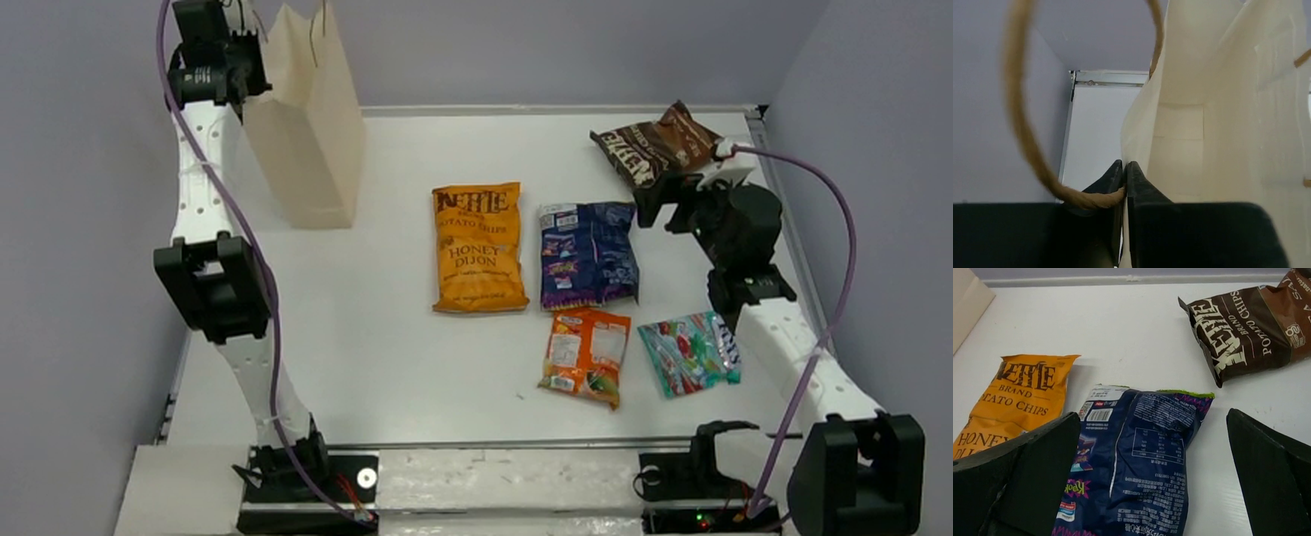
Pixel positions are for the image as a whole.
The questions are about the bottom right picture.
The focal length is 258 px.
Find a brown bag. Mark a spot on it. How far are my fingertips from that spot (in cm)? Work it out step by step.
Where the fingertips would meet: at (1152, 415), depth ~ 14.9 cm
Brown bag: at (1271, 322), depth ~ 36.3 cm
Ahead = object depth - fingertip depth = 36.3 - 14.9 = 21.4 cm
Right of the fingertips ~ 16.1 cm
Down from the fingertips ~ -10.4 cm
Total distance = sqrt(ahead**2 + right**2 + down**2) = sqrt(21.4**2 + 16.1**2 + (-10.4)**2) = 28.7 cm
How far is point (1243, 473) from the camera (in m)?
0.122
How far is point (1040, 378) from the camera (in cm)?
41.4
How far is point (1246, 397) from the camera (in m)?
0.370
